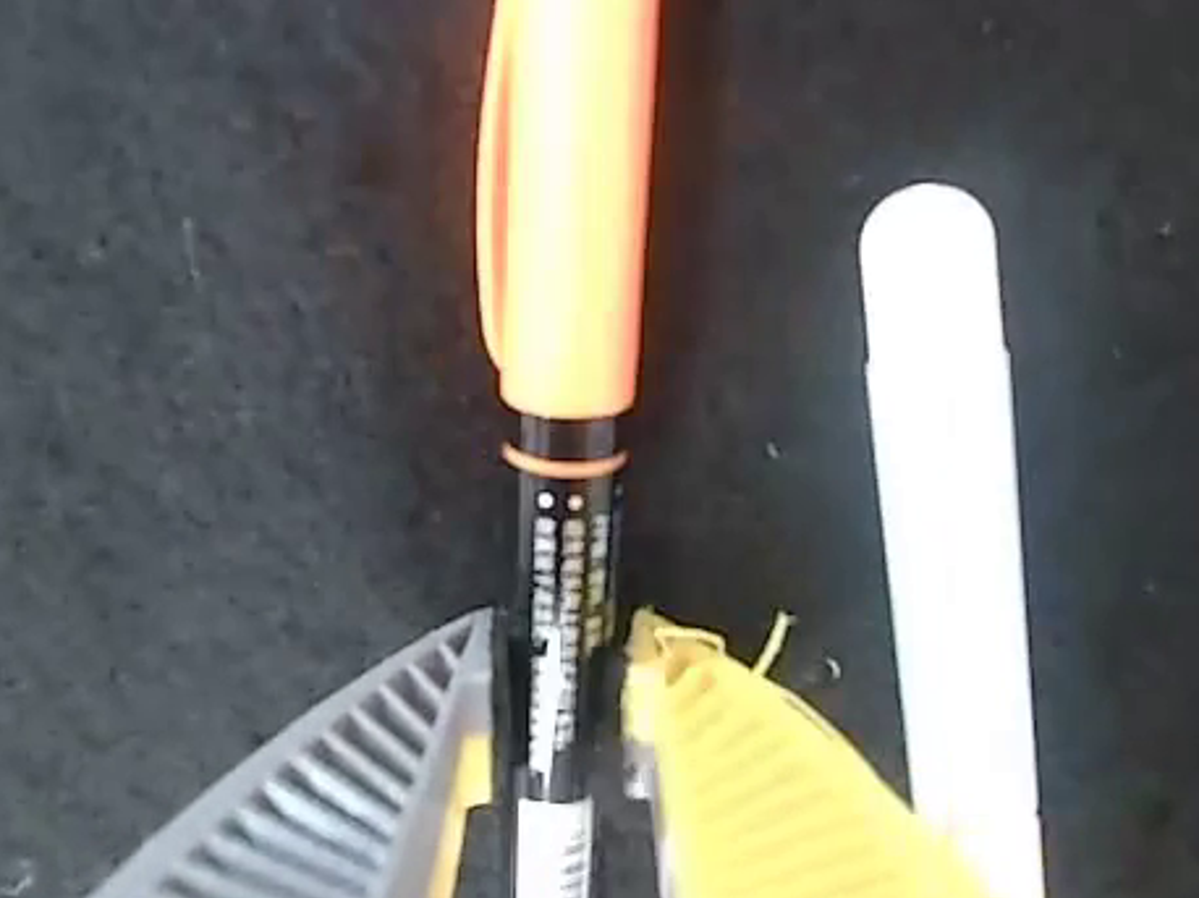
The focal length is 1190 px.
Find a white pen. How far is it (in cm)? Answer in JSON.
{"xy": [951, 477], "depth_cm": 13.0}
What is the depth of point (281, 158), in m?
0.123
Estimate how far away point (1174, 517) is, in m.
0.130
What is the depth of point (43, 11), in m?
0.120
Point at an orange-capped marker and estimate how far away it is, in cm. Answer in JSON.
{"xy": [566, 189], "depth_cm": 11.6}
